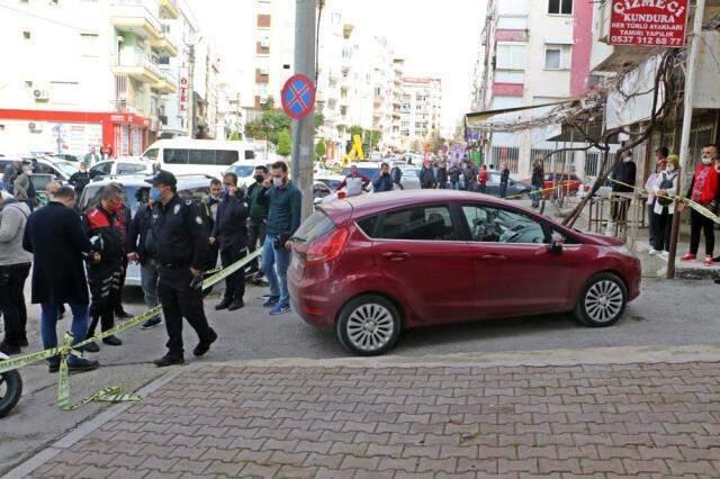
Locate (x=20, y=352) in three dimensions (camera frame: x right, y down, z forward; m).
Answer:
(-3.62, 1.21, 7.54)

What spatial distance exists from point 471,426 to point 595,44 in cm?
1542

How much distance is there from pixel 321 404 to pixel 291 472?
114 centimetres

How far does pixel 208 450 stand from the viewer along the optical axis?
179 inches

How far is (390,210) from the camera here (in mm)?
6867

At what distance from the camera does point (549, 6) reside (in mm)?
46469

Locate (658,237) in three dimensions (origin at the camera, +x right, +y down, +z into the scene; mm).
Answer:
(4763, -27, 11258)

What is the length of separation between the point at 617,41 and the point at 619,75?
5.80 meters

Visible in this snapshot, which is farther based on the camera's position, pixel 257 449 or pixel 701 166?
pixel 701 166

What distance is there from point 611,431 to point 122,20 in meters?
47.3

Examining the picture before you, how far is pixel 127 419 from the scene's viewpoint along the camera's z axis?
5.19 m

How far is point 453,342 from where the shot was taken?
283 inches

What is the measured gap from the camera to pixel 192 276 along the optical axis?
6578 millimetres

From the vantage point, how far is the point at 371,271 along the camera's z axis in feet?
21.8

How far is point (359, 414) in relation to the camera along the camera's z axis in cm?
503

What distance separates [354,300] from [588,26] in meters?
42.1

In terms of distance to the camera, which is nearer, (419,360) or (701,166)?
(419,360)

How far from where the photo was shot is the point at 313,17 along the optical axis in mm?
10258

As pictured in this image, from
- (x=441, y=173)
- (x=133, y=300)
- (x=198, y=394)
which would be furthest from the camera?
(x=441, y=173)

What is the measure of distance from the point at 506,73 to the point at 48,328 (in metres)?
44.6

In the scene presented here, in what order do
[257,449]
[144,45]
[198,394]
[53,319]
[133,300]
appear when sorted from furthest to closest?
[144,45]
[133,300]
[53,319]
[198,394]
[257,449]

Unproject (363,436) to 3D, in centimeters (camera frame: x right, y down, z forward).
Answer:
(3, 129, 462)

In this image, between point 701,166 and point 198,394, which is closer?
point 198,394
